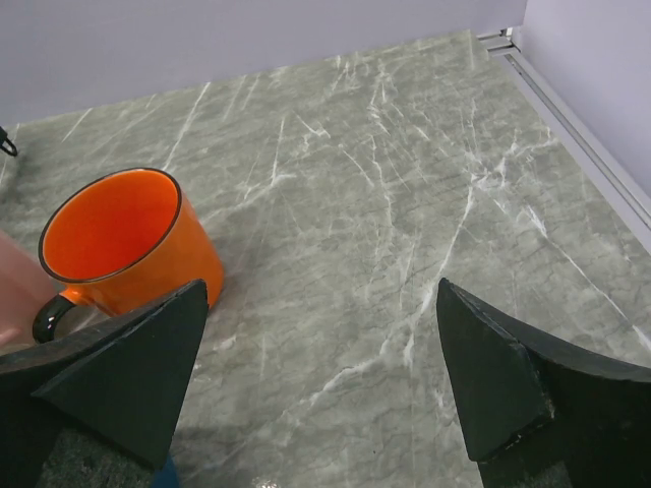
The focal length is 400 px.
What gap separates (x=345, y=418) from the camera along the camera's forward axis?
234 mm

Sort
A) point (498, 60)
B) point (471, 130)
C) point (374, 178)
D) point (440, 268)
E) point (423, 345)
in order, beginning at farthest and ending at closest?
point (498, 60), point (471, 130), point (374, 178), point (440, 268), point (423, 345)

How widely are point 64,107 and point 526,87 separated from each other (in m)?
0.535

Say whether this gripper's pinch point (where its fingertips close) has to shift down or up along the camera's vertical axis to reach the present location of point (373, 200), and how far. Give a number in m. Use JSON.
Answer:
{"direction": "up", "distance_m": 0.053}

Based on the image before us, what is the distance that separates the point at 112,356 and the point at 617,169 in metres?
0.390

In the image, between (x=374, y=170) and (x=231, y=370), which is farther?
(x=374, y=170)

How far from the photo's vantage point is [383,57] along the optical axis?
0.470 meters

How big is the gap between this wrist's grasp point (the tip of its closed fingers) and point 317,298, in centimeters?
13.8

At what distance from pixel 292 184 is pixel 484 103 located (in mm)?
210

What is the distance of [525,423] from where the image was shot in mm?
79

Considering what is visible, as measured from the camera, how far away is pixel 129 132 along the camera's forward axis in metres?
0.444

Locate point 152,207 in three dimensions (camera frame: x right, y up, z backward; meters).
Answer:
(-0.128, 0.024, -0.281)

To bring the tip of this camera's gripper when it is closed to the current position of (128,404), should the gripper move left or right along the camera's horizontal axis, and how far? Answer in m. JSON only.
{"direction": "left", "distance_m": 0.044}

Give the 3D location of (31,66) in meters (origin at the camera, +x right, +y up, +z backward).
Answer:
(-0.340, 0.198, -0.444)

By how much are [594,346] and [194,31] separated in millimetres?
477

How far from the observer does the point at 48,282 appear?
0.954ft

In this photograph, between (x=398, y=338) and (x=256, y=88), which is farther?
(x=256, y=88)

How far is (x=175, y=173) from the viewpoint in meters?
0.390

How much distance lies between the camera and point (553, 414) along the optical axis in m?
0.068

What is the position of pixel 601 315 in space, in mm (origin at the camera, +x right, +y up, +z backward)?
(172, -47, -252)

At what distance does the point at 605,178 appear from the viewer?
0.323 m

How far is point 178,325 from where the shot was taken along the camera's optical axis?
124 millimetres

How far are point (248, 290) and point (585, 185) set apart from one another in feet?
0.913

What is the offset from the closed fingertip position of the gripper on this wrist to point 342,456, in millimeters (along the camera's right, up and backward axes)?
(10, -102, -73)

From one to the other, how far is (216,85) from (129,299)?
1.093 feet

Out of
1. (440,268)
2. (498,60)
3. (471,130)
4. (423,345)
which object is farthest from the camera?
(498,60)
